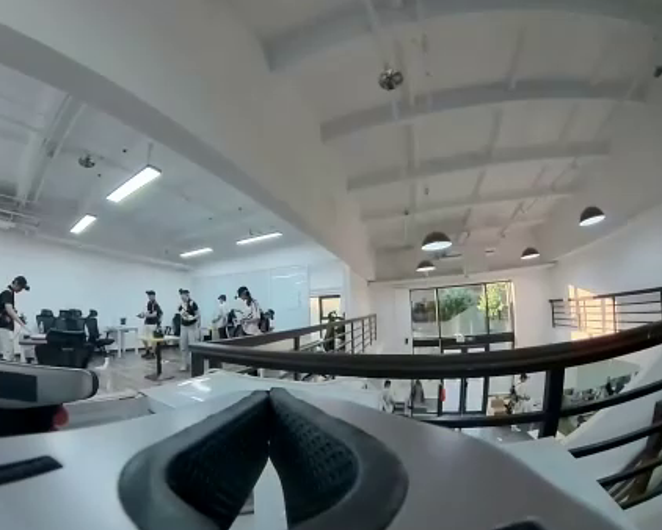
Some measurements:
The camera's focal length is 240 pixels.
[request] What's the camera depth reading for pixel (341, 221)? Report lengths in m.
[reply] 4.28 m.
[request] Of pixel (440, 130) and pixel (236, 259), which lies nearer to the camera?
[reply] Pixel (440, 130).
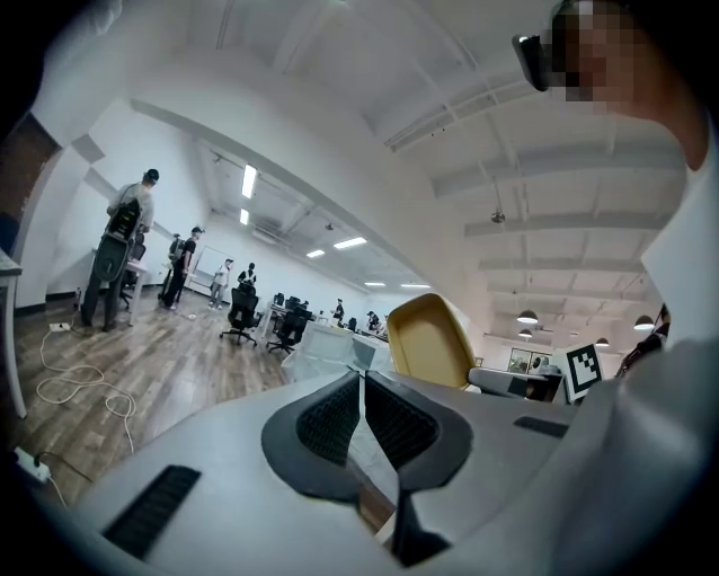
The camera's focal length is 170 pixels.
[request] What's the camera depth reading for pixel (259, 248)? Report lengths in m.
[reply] 5.84 m.
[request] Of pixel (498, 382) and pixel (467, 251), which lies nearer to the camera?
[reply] Pixel (498, 382).
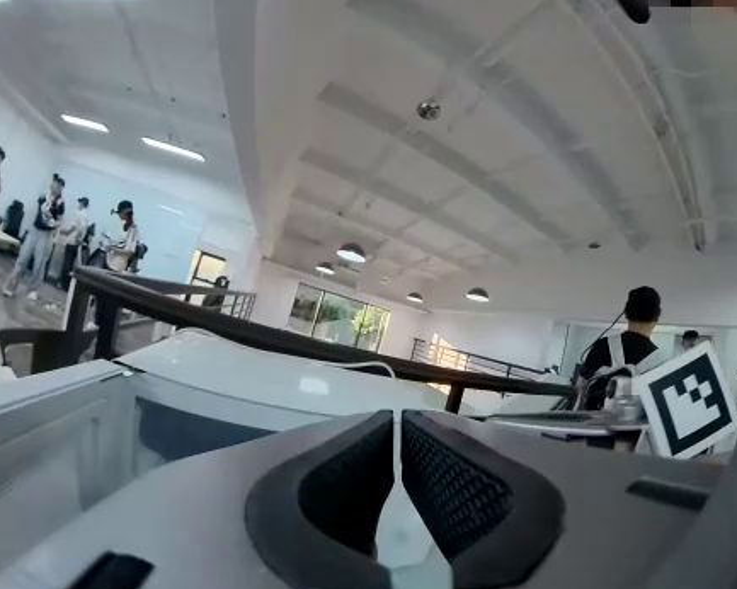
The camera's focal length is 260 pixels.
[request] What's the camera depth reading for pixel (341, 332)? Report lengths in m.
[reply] 6.45 m.
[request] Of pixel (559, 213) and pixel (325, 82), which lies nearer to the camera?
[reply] Pixel (325, 82).
